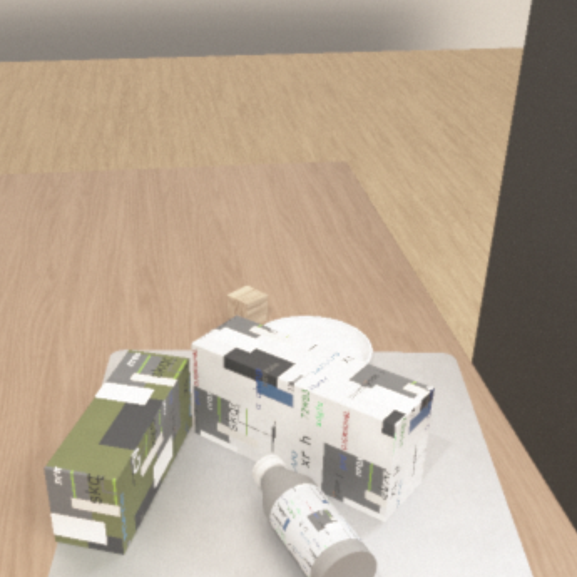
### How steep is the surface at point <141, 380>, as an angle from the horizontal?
around 0°

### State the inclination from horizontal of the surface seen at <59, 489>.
around 90°

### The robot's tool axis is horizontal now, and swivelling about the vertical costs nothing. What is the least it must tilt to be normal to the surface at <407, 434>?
around 0°

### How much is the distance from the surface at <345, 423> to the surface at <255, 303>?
around 13 inches

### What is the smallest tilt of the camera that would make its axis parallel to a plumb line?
around 63°

